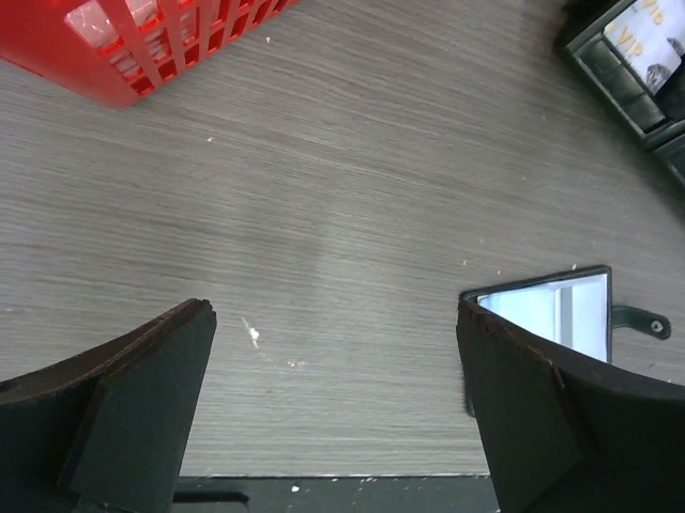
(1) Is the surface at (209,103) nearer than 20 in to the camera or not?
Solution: Yes.
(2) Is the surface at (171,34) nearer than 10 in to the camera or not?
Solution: Yes.
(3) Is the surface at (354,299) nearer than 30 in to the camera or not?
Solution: Yes.
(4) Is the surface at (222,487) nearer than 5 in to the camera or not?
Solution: No.
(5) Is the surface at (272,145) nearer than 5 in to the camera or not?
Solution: No.
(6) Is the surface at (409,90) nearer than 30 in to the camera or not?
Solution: Yes.
